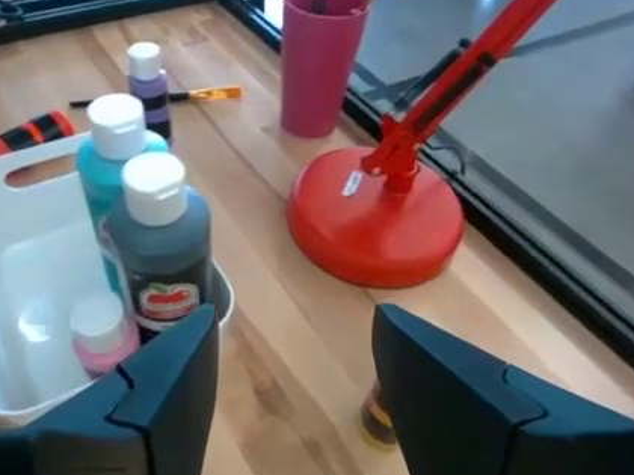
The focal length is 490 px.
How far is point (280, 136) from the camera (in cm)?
50.3
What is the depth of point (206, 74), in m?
0.570
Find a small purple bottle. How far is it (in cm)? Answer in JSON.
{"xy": [147, 76], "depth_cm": 41.5}
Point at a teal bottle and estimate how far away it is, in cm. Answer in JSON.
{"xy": [123, 139], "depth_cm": 24.0}
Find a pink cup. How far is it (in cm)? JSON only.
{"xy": [320, 36], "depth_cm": 42.0}
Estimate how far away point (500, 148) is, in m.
1.882
